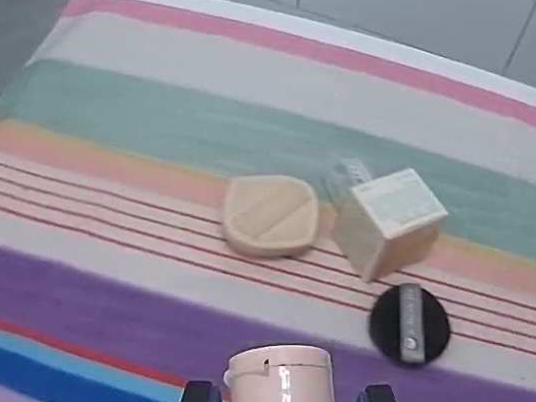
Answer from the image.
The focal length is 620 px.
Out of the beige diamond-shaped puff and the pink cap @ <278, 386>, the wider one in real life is the beige diamond-shaped puff.
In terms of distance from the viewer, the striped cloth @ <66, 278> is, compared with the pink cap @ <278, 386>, farther.
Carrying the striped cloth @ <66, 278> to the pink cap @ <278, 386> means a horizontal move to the right in the frame.
